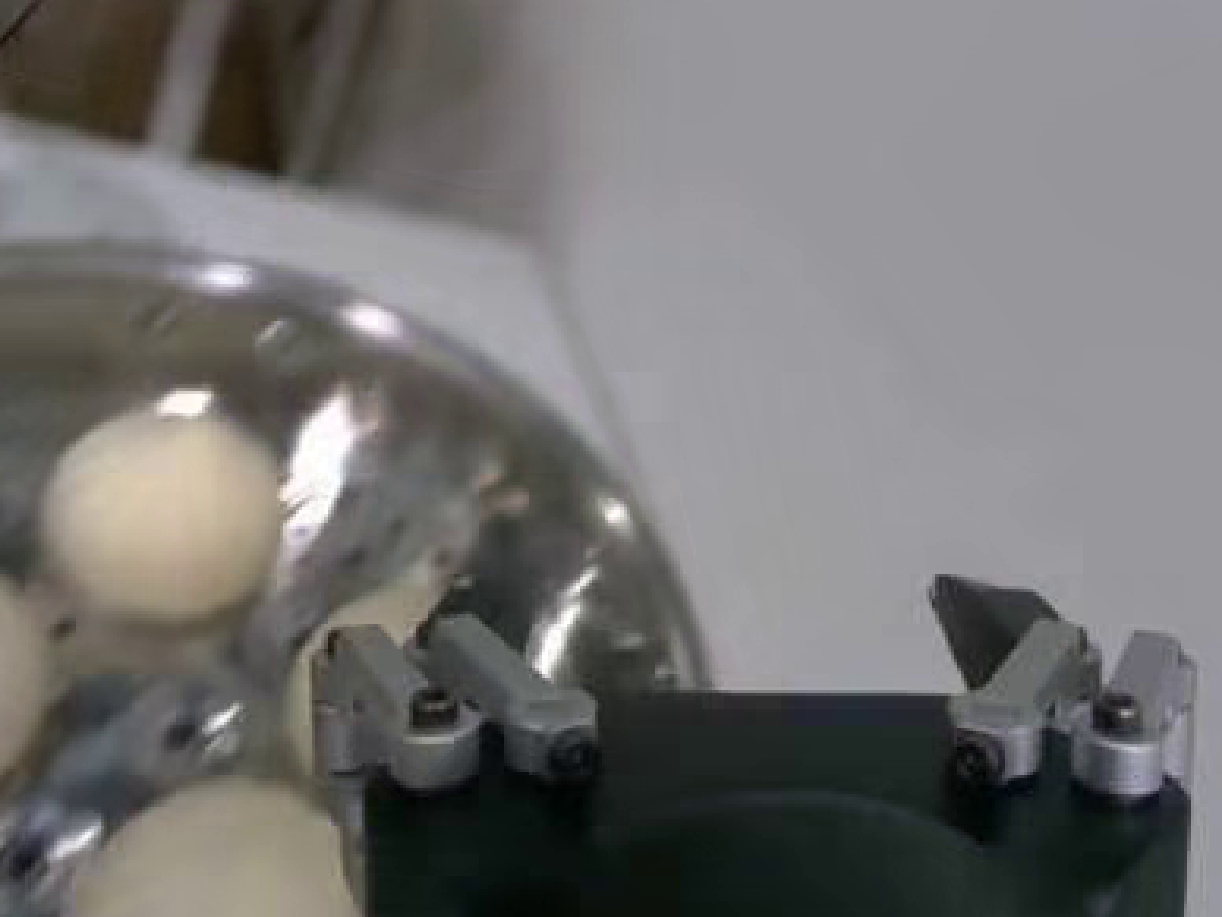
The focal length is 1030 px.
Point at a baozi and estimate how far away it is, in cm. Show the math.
Position in the image: (159, 515)
Opposite edges: (151, 625), (171, 415)
Apparent size = √((171 - 151)² + (625 - 415)²) = 211 px
Real size ≈ 6.8 cm
Depth = focal length · real size / apparent size = 1030 · 6.8 / 211 = 33.2 cm
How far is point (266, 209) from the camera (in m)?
0.800
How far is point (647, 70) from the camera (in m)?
0.798
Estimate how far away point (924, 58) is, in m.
0.559
